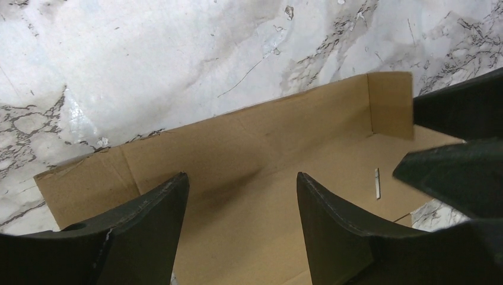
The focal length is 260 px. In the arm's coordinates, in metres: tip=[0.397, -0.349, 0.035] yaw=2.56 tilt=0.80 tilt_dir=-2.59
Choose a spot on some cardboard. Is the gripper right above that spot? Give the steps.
Cardboard: pixel (241, 151)
Where the gripper would land: (231, 170)
Gap right in the picture ≈ 0.008 m
Gap up in the picture ≈ 0.012 m
Picture right, in the arm's axes = (cos(yaw), sin(yaw)) = (cos(2.56), sin(2.56)) = (-0.836, 0.549)
Picture up, in the arm's axes = (-sin(yaw), cos(yaw)) = (-0.549, -0.836)
Move = gap right * picture right + gap up * picture up = 0.008 * (-0.836, 0.549) + 0.012 * (-0.549, -0.836) = (-0.013, -0.006) m
New position = tip + move = (0.397, -0.349) + (-0.013, -0.006) = (0.384, -0.355) m
Distance to move = sqrt((-0.013)^2 + (-0.006)^2) = 0.014 m
Lined up (within 0.02 m)? 0.014 < 0.02, so yes
